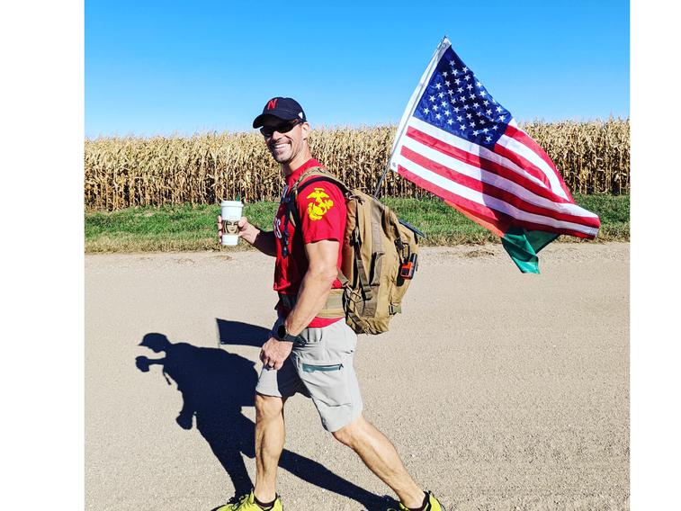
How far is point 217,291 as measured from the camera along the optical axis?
8.00 meters

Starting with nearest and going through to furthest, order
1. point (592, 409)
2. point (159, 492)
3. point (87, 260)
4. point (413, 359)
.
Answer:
point (159, 492) → point (592, 409) → point (413, 359) → point (87, 260)

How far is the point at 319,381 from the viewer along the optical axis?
3.16 metres

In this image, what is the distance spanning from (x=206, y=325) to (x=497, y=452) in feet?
11.4

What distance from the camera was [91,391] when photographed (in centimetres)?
512

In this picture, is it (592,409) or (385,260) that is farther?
(592,409)

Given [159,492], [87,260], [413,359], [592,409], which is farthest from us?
[87,260]

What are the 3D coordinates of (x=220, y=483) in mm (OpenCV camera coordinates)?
(-684, 1303, 3819)

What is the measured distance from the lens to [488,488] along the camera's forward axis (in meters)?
3.69

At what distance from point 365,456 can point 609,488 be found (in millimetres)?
1497

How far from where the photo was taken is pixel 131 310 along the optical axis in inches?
284

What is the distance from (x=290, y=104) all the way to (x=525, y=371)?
3.22 metres

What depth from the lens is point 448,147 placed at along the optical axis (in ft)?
13.8

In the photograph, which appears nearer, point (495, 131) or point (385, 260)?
point (385, 260)

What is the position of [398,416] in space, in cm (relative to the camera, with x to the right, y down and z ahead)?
(40, 112, 459)

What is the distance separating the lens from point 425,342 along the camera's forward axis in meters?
6.06

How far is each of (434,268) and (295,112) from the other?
6165 mm

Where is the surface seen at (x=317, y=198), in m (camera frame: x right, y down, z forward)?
(-0.10, -0.25, 2.93)

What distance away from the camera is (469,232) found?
11.5m

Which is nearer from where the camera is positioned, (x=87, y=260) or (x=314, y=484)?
(x=314, y=484)

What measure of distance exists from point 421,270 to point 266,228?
15.8 feet

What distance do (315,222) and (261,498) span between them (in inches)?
60.1

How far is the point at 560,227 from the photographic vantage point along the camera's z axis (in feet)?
13.0
